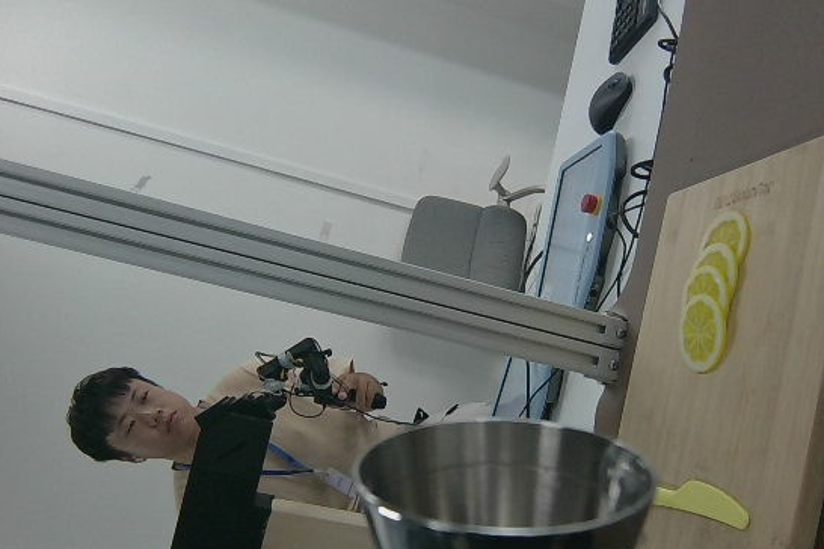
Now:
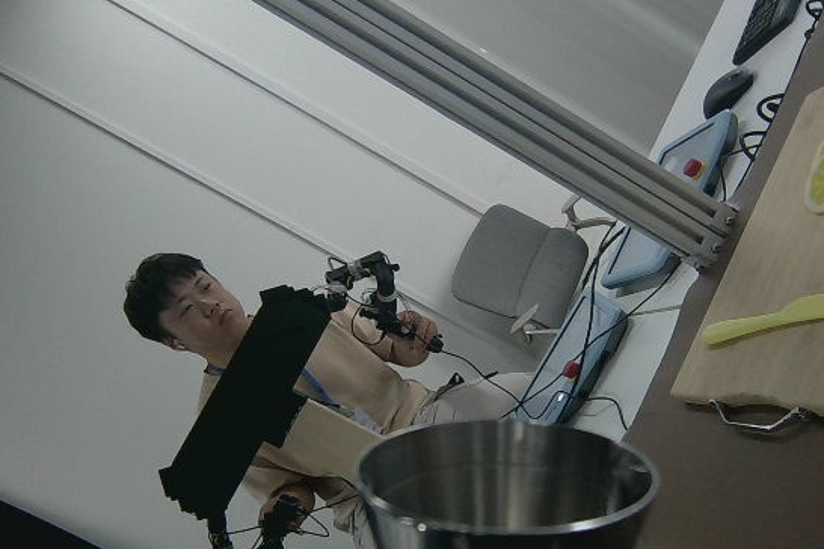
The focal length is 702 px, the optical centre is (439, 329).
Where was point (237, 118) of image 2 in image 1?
[138, 178]
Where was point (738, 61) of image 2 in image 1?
[615, 59]
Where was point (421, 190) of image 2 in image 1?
[345, 201]
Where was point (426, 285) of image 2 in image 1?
hidden
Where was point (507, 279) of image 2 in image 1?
[452, 272]
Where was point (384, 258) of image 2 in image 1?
[315, 345]
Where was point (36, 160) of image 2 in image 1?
out of view
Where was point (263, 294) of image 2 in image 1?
[200, 417]
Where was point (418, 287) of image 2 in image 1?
hidden
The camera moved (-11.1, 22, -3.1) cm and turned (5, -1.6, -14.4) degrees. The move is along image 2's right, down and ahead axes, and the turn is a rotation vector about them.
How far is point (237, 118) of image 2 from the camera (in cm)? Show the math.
In image 1: (138, 178)
Lens distortion: small
Corrected for the turn = (138, 178) rotated by (-5, 1.6, 14.4) degrees = (204, 177)
Parallax in y = 177 - 118 = 59 px
Pixels from centre = 177 - 329 = -152 px
Depth = (focal length * move down - pixels from centre * move ahead) / parallax = (702 * 22 - (-152) * (-3.1)) / 59 = (15444 - 471.2) / 59 = 14972.8 / 59 = 253.8 cm
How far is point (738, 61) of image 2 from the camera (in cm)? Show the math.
In image 1: (615, 59)
Lens distortion: small
Corrected for the turn = (615, 59) rotated by (-5, 1.6, 14.4) degrees = (684, 178)
Parallax in y = 178 - 61 = 117 px
Pixels from centre = 178 - 329 = -151 px
Depth = (focal length * move down - pixels from centre * move ahead) / parallax = (702 * 22 - (-151) * (-3.1)) / 117 = (15444 - 468.1) / 117 = 14975.9 / 117 = 128.0 cm
